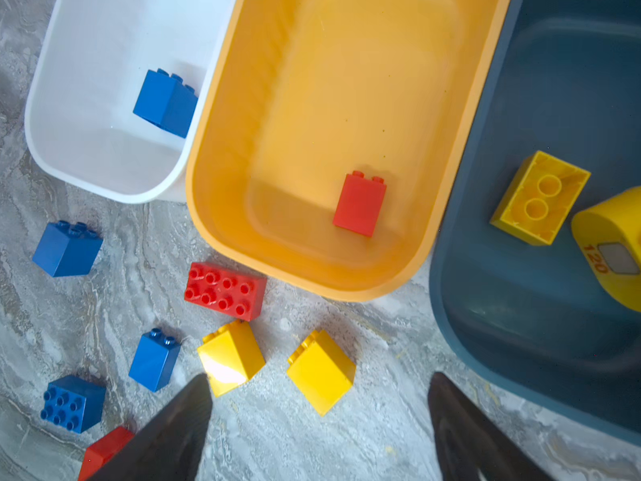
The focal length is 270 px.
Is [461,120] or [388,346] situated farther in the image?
[388,346]

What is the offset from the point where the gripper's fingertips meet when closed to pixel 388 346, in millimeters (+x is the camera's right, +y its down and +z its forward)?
(55, 29, 118)

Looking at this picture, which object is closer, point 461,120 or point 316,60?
point 461,120

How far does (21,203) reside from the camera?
30.1cm

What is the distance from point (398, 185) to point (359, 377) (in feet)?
0.476

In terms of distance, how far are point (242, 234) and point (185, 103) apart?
0.132 m

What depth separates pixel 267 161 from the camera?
23.6cm

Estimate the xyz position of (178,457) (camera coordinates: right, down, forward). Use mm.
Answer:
(-43, 61, 81)

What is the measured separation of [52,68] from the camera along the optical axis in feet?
0.717

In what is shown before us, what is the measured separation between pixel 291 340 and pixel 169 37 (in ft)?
0.981

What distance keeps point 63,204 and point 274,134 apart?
0.250m

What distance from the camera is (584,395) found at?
150 millimetres

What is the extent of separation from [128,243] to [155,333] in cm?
9.1

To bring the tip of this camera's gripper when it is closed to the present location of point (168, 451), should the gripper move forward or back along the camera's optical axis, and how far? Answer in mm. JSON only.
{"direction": "back", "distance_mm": 19}

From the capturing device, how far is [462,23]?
20.4 centimetres

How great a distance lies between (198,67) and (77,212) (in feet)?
0.635

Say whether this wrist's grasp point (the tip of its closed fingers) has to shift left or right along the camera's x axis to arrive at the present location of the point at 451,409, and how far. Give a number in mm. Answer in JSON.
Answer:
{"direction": "right", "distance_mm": 39}

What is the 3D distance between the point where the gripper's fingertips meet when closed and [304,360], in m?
0.105

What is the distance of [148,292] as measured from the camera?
261 mm

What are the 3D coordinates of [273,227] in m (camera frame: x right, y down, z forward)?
(-0.041, -0.010, 0.232)

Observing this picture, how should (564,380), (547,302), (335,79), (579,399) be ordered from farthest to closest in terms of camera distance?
(335,79)
(547,302)
(564,380)
(579,399)

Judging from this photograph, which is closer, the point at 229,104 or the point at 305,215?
the point at 229,104

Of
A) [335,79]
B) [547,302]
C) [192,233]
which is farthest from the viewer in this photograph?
[192,233]

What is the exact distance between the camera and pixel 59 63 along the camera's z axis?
0.726ft

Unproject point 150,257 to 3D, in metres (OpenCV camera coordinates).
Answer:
(-0.167, 0.015, 0.262)

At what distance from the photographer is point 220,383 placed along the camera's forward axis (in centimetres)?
20.8

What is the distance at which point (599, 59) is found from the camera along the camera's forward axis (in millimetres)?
187
